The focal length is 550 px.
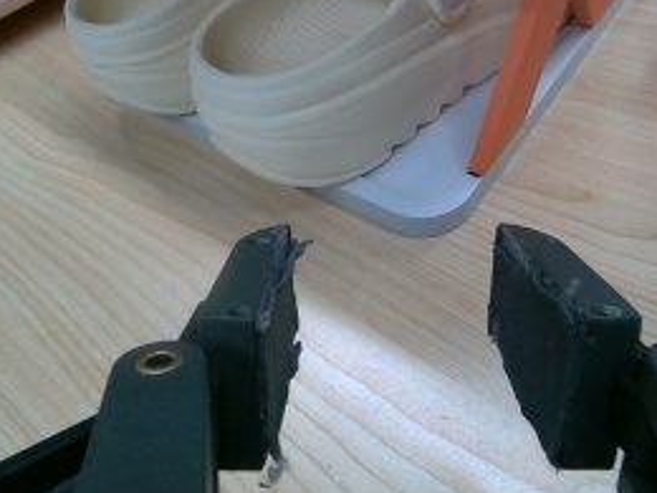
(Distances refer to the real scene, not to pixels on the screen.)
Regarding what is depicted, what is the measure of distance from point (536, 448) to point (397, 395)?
46 mm

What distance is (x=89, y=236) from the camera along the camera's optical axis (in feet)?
0.84

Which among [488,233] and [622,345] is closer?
[622,345]

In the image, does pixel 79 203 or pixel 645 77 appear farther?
pixel 79 203

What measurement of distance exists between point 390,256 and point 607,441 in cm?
14.3

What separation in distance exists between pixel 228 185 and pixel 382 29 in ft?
0.34

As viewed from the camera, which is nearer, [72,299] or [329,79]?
[329,79]

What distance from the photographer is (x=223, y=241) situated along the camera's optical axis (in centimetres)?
23.8

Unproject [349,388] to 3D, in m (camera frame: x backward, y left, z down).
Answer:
(-0.189, -0.008, 0.048)

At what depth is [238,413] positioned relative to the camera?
77 millimetres

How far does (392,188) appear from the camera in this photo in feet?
0.73

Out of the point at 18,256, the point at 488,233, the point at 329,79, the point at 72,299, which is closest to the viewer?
the point at 329,79

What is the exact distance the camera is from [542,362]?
8.2 cm

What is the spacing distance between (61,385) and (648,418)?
0.21 metres

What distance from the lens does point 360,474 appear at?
0.564 feet

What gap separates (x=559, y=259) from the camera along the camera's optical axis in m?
0.09

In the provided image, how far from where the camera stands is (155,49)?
0.793 ft

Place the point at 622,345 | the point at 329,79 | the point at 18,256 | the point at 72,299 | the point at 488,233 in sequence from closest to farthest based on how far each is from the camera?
the point at 622,345, the point at 329,79, the point at 488,233, the point at 72,299, the point at 18,256

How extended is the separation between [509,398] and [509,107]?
0.11 m

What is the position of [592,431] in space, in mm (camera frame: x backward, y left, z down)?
(-76, -37, 26)

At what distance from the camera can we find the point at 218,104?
20.3cm

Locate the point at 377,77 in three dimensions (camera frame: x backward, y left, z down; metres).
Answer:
(-0.200, -0.018, -0.062)
